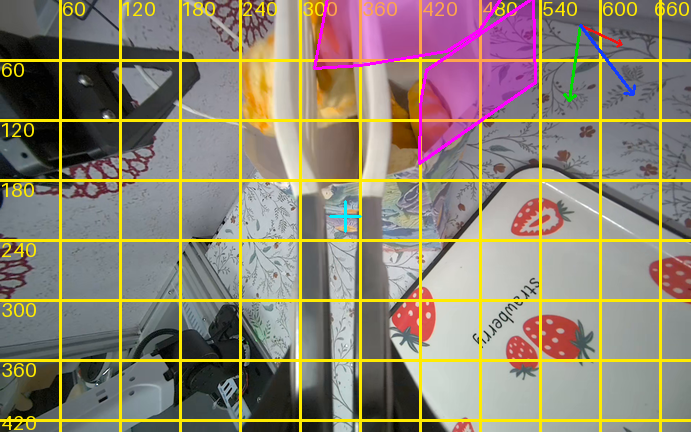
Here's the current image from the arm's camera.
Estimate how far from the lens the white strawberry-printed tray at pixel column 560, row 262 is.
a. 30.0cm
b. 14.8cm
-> a. 30.0cm
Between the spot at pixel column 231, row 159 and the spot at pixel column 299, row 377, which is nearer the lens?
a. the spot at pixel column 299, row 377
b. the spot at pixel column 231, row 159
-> a. the spot at pixel column 299, row 377
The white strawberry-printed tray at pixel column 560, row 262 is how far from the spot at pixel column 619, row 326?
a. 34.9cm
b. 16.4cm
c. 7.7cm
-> c. 7.7cm
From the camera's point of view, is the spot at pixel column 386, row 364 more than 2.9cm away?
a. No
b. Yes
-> b. Yes
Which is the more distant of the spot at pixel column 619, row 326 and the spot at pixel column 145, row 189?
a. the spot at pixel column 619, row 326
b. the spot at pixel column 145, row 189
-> b. the spot at pixel column 145, row 189
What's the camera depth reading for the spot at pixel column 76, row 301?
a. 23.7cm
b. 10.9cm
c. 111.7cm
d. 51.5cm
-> d. 51.5cm
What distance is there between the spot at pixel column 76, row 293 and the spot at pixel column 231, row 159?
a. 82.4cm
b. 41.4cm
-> b. 41.4cm
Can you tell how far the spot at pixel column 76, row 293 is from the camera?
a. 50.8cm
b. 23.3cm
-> a. 50.8cm
